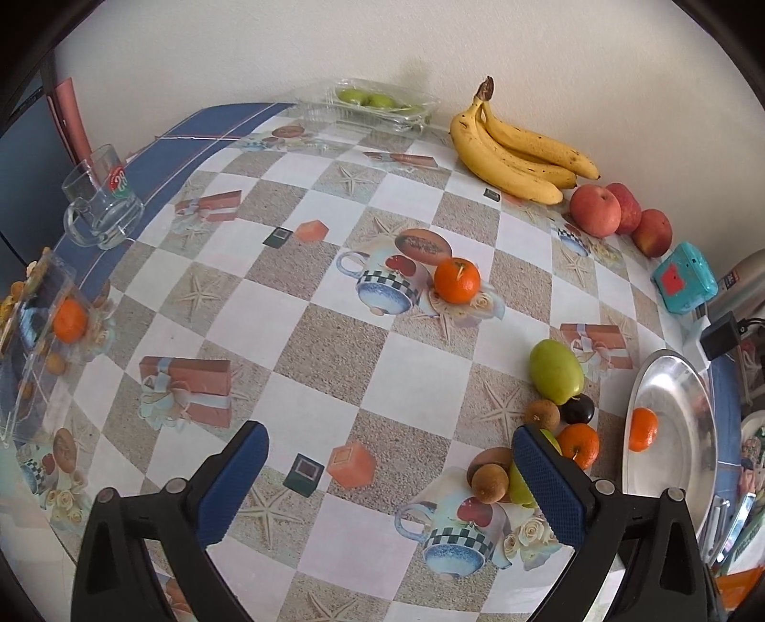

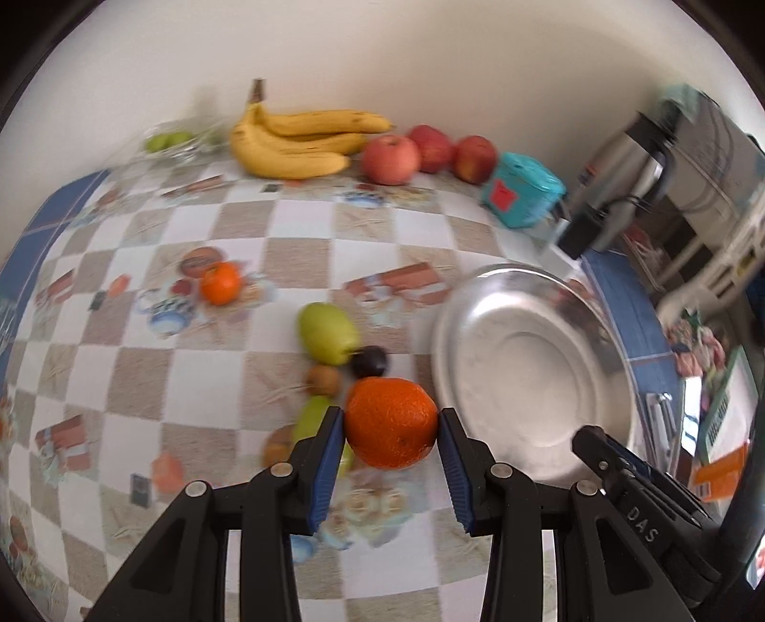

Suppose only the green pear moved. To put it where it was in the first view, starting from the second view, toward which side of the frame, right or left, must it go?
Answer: Right
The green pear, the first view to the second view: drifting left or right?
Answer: Left
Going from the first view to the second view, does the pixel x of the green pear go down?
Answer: Yes
